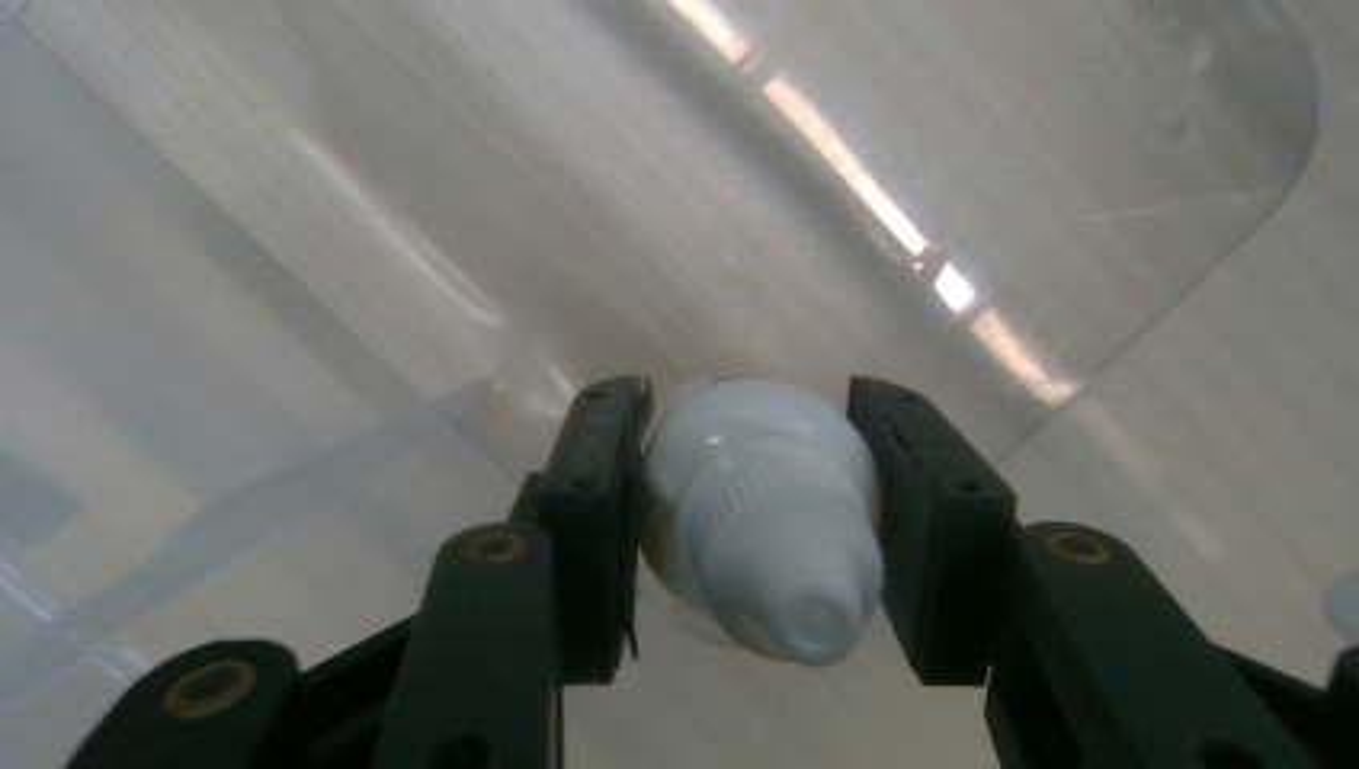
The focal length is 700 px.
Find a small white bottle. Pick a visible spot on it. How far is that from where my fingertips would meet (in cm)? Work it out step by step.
Where the fingertips would meet: pixel (733, 424), depth: about 11.2 cm
Small white bottle: pixel (758, 539), depth: about 7.0 cm
Forward = object depth - fingertip depth = 7.0 - 11.2 = -4.2 cm
Right of the fingertips: about -0.1 cm
Down from the fingertips: about 0.9 cm
Straight-line distance = sqrt(forward^2 + right^2 + down^2) = sqrt((-4.2)^2 + (-0.1)^2 + 0.9^2) = 4.3 cm
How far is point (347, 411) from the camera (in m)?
0.159
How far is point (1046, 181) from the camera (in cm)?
14.4
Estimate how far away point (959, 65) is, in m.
0.140
